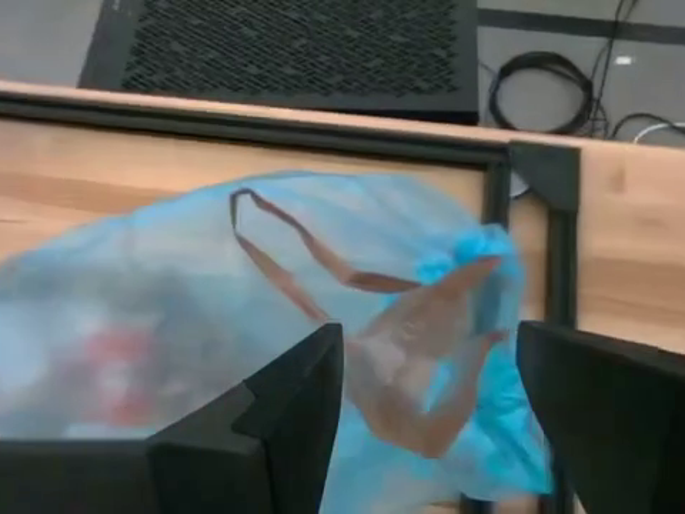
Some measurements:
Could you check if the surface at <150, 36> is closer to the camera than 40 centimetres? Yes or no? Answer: no
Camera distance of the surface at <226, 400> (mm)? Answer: 70 millimetres
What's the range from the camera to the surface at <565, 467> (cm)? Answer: 8.1 centimetres
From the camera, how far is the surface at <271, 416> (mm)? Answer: 64 millimetres
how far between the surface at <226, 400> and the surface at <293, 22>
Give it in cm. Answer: 75.9 centimetres
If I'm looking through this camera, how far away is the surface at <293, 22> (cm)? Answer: 72.2 centimetres
